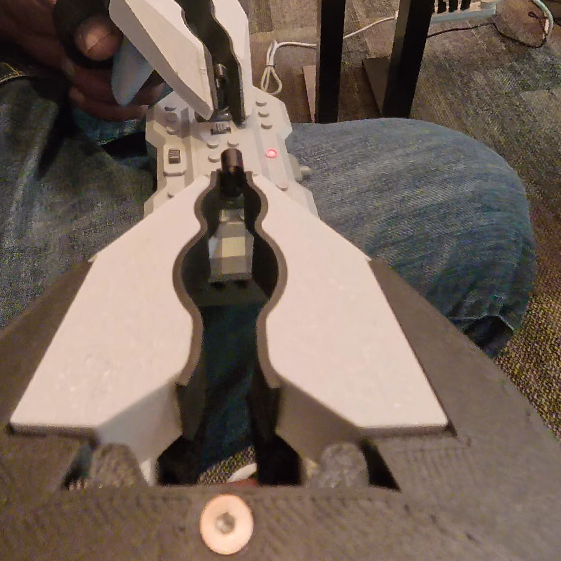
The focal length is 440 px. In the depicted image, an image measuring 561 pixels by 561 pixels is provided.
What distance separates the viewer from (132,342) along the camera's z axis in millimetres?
76

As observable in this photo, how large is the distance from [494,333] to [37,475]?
246 millimetres

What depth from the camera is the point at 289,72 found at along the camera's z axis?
1356 mm

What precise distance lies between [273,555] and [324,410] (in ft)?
0.073

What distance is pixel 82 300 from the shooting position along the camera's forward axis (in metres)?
0.081

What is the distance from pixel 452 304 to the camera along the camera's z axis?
0.237m

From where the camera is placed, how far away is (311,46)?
142.0 centimetres

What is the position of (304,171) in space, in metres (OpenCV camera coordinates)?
(0.010, -0.051, 0.196)

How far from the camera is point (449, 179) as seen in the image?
224 mm

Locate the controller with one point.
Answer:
(190, 148)

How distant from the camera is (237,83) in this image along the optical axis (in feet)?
0.552

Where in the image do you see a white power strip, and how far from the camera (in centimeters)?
(464, 14), 121.1 centimeters

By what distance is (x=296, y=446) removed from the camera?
3.13 inches

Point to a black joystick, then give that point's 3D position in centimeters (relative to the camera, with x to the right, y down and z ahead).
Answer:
(230, 162), at (-1.7, -3.9, 14.0)

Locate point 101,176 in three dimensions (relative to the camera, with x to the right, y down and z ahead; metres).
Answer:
(-0.086, -0.051, 0.198)
